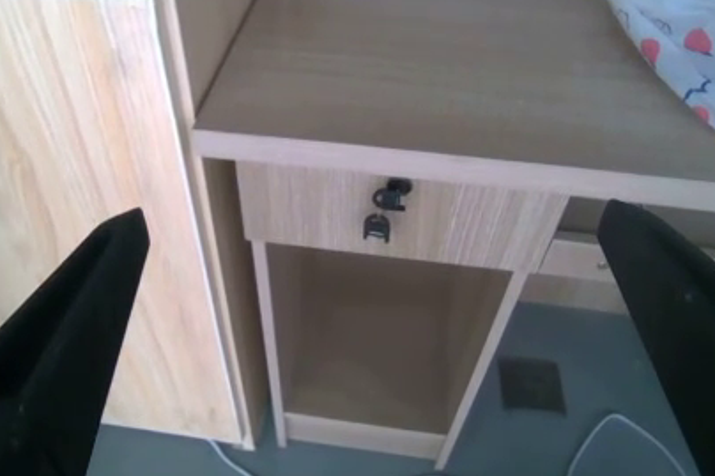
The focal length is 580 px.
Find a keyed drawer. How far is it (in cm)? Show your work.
Location: (480, 227)
Endpoints: (241, 200), (551, 234)
Size in pixels = sqrt((551 - 241)**2 + (234 - 200)**2) = 312 px
Actual size ~ 27.5 cm
Distance = focal length * actual size / size in pixels = 580 * 27.5 / 312 = 51.1 cm
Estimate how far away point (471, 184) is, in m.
0.478
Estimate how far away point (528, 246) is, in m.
0.523
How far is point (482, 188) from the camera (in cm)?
47.8
